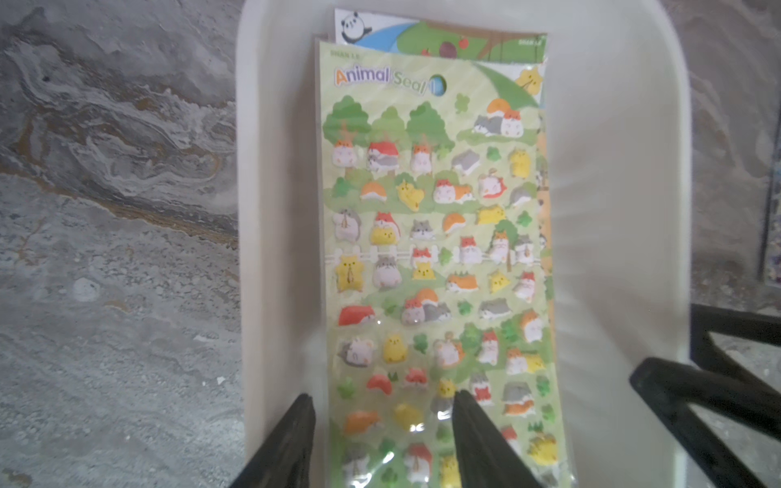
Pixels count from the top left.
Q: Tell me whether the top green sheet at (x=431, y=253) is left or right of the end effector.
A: right
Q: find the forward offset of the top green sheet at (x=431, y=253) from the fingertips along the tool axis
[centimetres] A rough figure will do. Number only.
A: 3
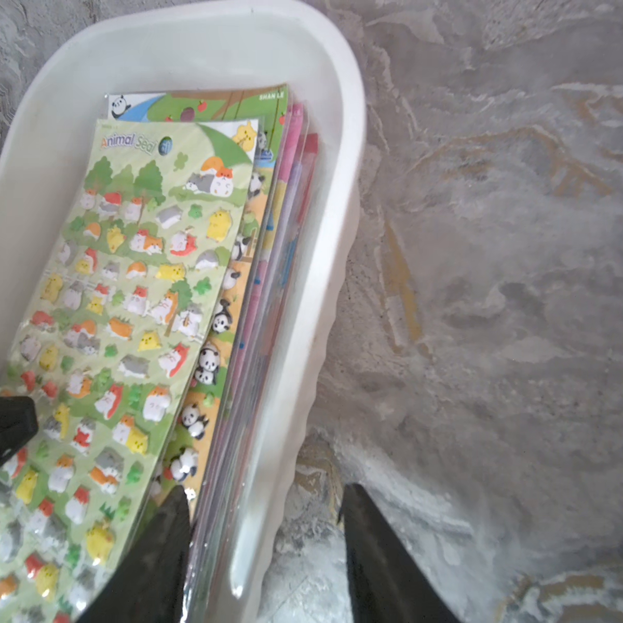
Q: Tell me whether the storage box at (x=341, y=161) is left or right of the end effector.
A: right
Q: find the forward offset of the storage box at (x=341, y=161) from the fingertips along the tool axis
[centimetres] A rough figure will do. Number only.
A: 4
